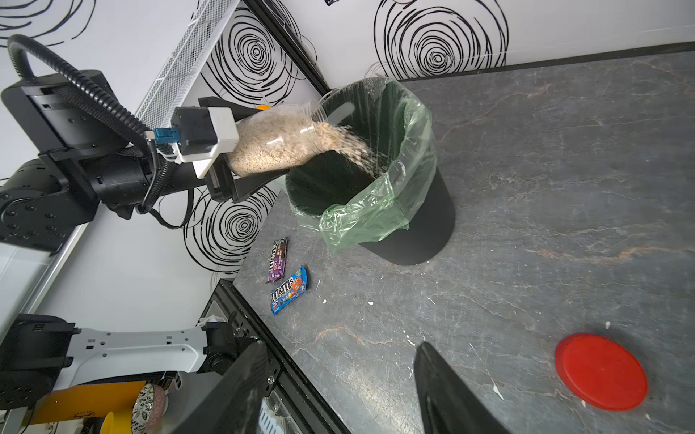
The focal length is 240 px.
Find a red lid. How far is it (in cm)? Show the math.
Location: (602, 373)
Edge pixels: (582, 399), (619, 345)
Size in pixels = sqrt((619 - 582)^2 + (399 - 345)^2) = 65 px
True size ≈ 6.7 cm
Distance from the camera = focal length * true size / size in pixels = 240 * 6.7 / 65 = 24.7 cm
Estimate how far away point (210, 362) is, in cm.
48.2
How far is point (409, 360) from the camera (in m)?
0.399
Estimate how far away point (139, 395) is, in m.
0.740
